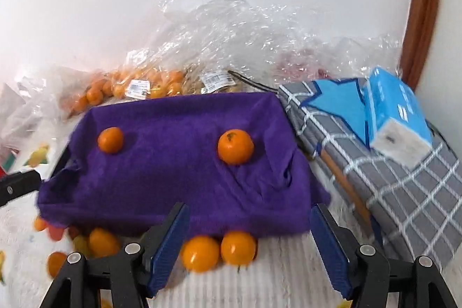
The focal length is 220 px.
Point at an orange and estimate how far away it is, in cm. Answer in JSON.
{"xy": [235, 145], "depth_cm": 24.2}
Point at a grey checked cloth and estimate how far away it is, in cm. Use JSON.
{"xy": [425, 208], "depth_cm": 19.4}
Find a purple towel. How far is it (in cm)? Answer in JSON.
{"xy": [167, 163], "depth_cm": 26.3}
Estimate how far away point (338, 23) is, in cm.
39.7
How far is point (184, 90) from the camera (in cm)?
36.6
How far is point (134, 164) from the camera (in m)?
0.261
